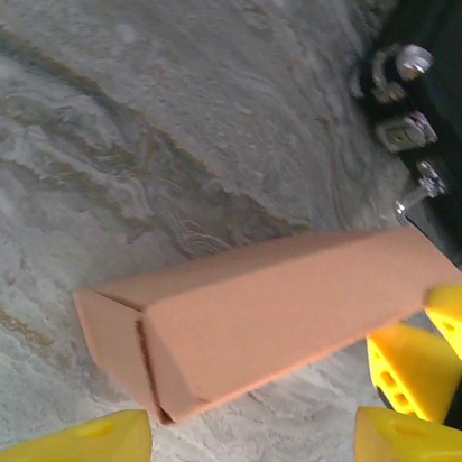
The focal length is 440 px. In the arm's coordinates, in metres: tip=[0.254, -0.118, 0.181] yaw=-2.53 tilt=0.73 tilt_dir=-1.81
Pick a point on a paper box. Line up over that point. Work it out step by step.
Paper box: pixel (190, 334)
Where the gripper would land: (131, 367)
Gap right in the picture ≈ 0.013 m
Gap up in the picture ≈ 0.013 m
Picture right, in the arm's axes = (cos(yaw), sin(yaw)) = (cos(-2.53), sin(-2.53)) = (-0.819, -0.574)
Picture up, in the arm's axes = (-sin(yaw), cos(yaw)) = (0.574, -0.819)
Move = gap right × picture right + gap up × picture up = 0.013 × (-0.819, -0.574) + 0.013 × (0.574, -0.819) = (-0.003, -0.018) m
Goal = tip + move = (0.254, -0.118) + (-0.003, -0.018) = (0.251, -0.136) m
Length of the move = √((-0.003)² + (-0.018)²) = 0.018 m
Lined up already (within 0.02 m)? 0.018 < 0.02, so yes
